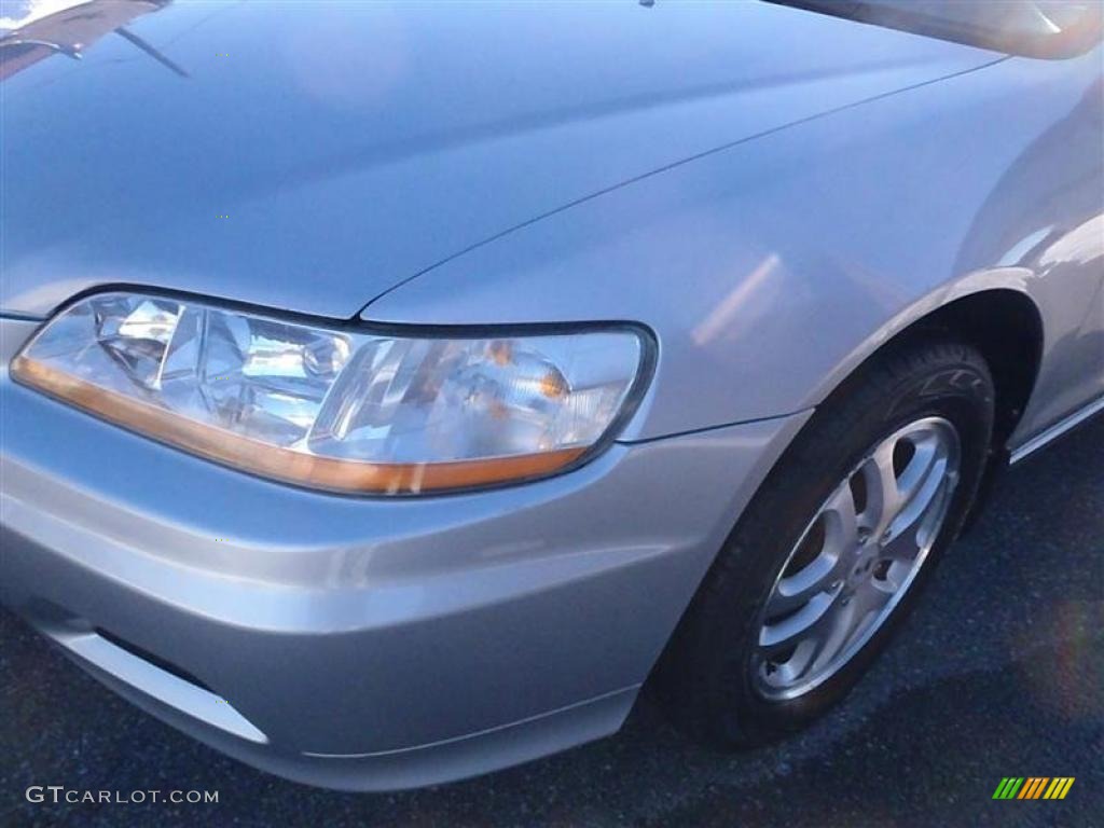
**Could you tell me whether the front wheel would fit into a gap 0.1 m wide? Return a boolean.**
false

**What's the overall length of the front wheel? (in m)**
roughly 0.56 m

**Please estimate how far the front wheel at pixel (832,548) lies from the black tire at pixel (781,524). (in m)**
roughly 0.19 m

**Before I go further, how long is the black tire? (in m)**
roughly 0.53 m

**Tell me how wide the black tire is. (in m)**
roughly 0.22 m

**depth from camera for the black tire
(in m)**
roughly 1.82 m

